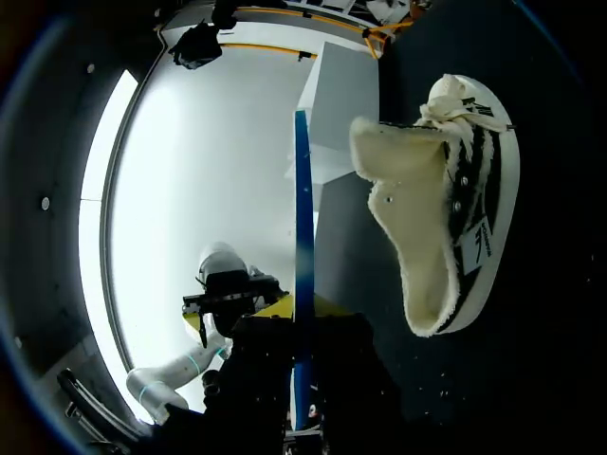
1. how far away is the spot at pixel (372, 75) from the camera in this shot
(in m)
approx. 0.34 meters
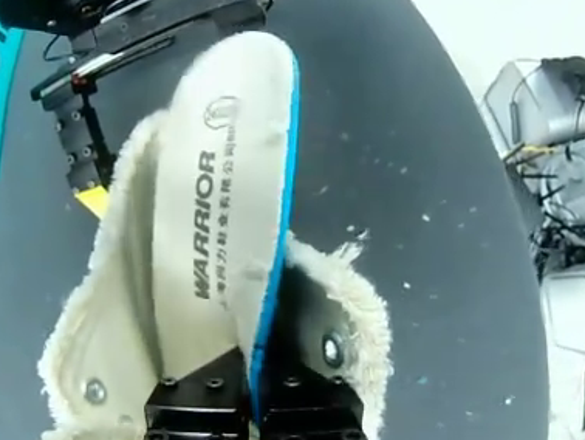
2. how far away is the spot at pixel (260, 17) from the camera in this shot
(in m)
approx. 0.13 meters
